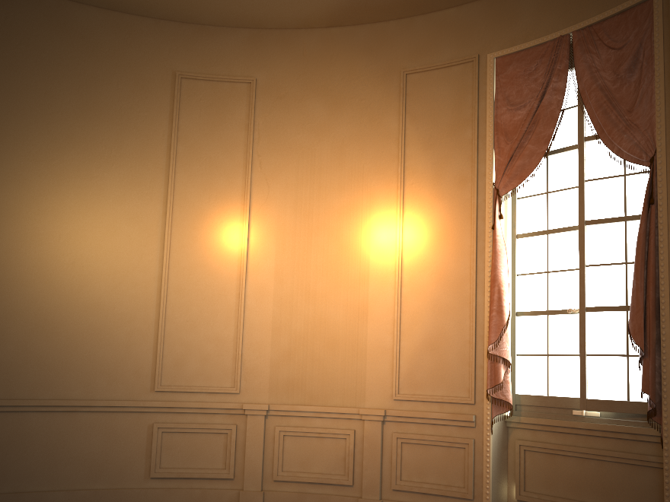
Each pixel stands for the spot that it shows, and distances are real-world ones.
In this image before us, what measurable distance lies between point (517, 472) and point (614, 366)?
3.79 ft

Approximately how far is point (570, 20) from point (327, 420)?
12.0 ft

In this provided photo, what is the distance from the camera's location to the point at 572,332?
485 centimetres

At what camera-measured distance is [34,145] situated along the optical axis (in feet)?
18.7

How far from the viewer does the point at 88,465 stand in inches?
216

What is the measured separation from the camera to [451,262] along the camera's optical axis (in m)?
5.39

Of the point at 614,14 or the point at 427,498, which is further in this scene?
the point at 427,498

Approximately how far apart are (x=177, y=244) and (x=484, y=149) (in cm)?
273

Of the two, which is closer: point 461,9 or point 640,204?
point 640,204

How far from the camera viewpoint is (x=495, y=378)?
16.2 feet

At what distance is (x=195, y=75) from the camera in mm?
6185

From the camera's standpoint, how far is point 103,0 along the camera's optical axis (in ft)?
19.6

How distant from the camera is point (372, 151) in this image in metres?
5.89

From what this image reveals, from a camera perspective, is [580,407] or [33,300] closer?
[580,407]

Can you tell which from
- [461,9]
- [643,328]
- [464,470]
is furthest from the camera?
[461,9]

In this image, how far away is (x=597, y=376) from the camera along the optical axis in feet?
14.9

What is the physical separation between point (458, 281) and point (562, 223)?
90 cm

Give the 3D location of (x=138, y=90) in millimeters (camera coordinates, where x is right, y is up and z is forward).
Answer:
(-1721, 1401, 6088)

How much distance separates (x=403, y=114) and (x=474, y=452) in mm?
2849

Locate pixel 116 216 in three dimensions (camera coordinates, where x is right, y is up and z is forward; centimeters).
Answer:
(-186, 29, 587)

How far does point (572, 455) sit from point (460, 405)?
0.90 metres

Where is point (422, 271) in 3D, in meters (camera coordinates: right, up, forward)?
(0.72, -0.17, 5.51)

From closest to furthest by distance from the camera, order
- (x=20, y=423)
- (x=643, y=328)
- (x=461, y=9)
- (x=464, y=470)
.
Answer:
(x=643, y=328)
(x=464, y=470)
(x=20, y=423)
(x=461, y=9)
